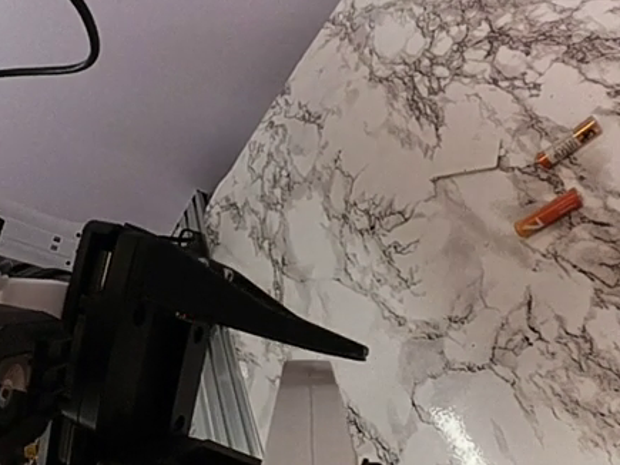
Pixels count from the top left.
The scene depth at the spot at x=419, y=187 is 0.368 m.
The scene depth at the spot at x=473, y=354 is 0.271 m.
The scene depth at the spot at x=409, y=201 is 0.371 m.
The scene depth at the spot at x=375, y=103 is 0.465 m.
The scene depth at the spot at x=71, y=290 is 0.155 m.
The scene depth at the spot at x=328, y=427 is 0.110 m.
From the spot at x=71, y=290 to the spot at x=328, y=427 it is 0.101 m.
The Euclidean distance from the spot at x=419, y=187 to the spot at x=409, y=201 measures 0.013 m.
